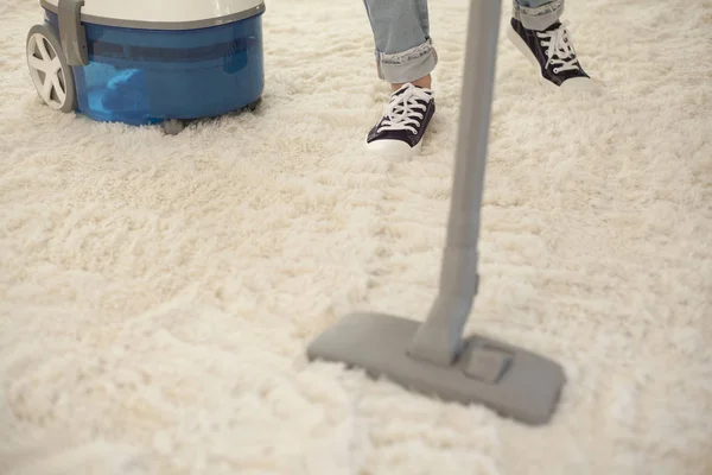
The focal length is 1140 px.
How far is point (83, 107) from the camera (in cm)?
205.3
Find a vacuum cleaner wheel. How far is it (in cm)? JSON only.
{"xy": [50, 69], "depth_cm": 208.1}
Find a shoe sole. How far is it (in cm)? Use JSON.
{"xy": [538, 69], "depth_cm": 221.7}
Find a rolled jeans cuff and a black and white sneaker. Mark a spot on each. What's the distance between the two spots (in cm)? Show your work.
Rolled jeans cuff: pixel (407, 63), depth ≈ 201.5 cm
Black and white sneaker: pixel (552, 55), depth ≈ 218.3 cm
Gap in the image plane ≈ 28.8 cm
Depth gap = 218.3 - 201.5 = 16.8 cm
Distance = √(gap in the image plane² + depth gap²) = √(28.8² + 16.8²) = 33.3 cm
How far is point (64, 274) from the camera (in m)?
1.635
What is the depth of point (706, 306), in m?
1.569
